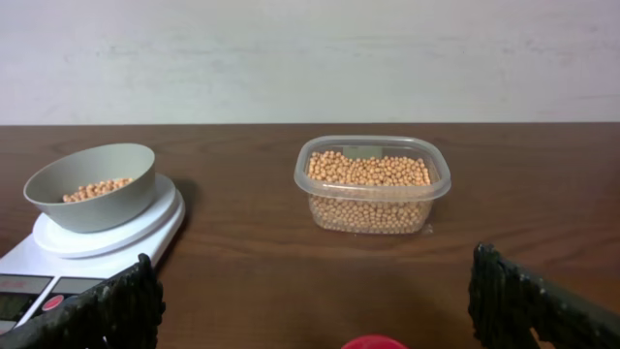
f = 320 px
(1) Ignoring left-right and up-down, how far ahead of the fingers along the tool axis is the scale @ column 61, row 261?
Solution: 164 mm
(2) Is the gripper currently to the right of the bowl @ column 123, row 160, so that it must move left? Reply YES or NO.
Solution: YES
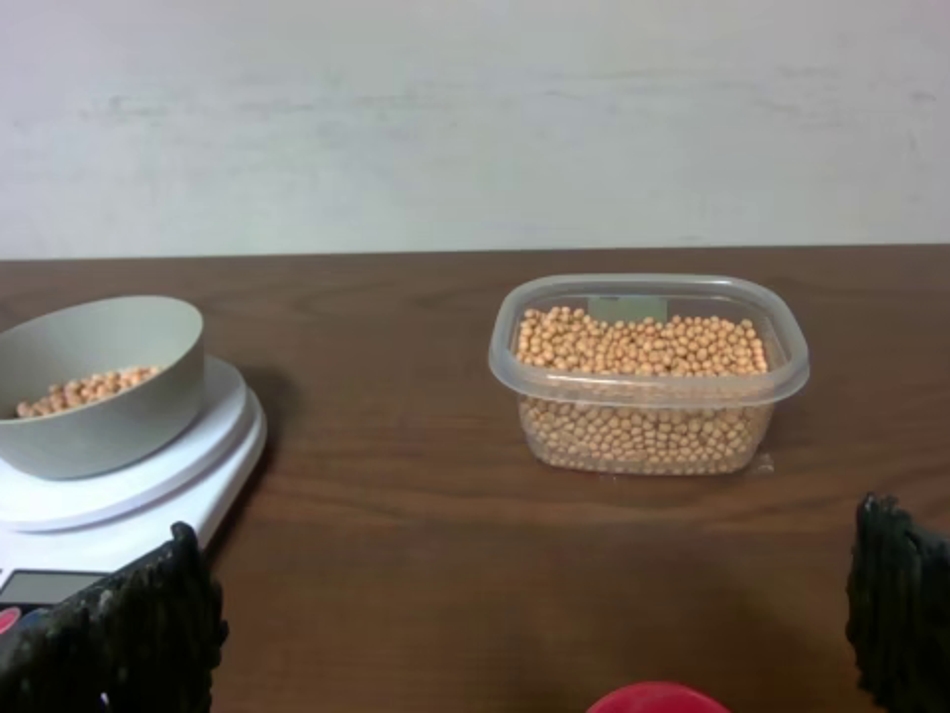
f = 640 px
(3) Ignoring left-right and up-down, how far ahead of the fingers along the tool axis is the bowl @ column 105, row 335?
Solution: 269 mm
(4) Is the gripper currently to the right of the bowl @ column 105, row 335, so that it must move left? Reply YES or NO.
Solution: YES
